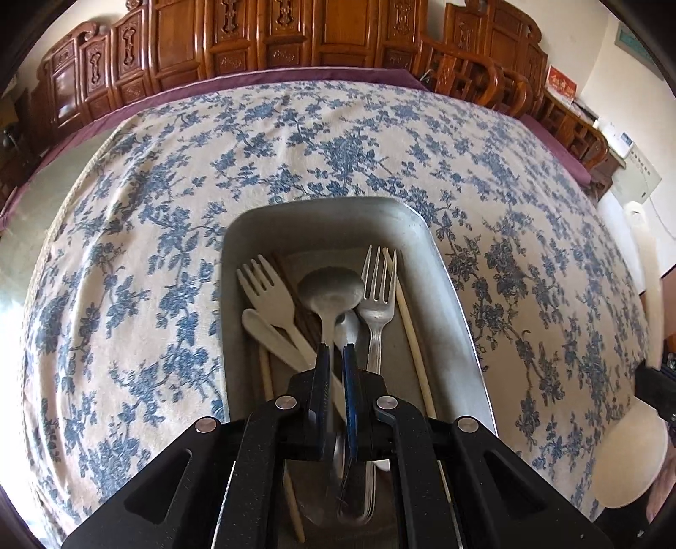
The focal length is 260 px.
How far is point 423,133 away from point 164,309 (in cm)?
38.3

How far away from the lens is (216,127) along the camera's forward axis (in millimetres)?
287

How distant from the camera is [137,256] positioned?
18.3 cm

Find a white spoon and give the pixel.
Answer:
(271, 334)

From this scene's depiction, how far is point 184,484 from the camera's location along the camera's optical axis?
1.62 inches

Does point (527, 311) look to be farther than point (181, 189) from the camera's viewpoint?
No

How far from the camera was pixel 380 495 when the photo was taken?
122 millimetres

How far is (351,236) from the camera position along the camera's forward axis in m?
0.18

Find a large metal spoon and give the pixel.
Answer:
(332, 292)

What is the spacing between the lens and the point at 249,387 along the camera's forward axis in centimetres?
13.4

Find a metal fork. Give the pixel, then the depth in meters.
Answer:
[378,296], 0.179 meters

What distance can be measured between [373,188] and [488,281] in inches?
5.47

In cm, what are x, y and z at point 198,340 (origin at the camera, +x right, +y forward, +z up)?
(-9.6, 15.8, -3.6)

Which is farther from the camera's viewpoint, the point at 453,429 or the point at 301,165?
the point at 301,165

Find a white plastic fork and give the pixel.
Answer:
[266,292]

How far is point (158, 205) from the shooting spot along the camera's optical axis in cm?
21.0

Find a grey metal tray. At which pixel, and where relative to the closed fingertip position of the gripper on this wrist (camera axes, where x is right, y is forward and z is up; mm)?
(448, 292), offset (62, 5, 32)

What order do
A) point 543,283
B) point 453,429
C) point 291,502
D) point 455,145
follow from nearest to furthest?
point 453,429 < point 291,502 < point 543,283 < point 455,145

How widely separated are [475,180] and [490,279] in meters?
0.14

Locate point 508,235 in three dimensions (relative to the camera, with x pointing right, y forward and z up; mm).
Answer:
(186, 236, 56)

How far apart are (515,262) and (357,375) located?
222mm

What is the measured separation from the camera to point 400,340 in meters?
0.17
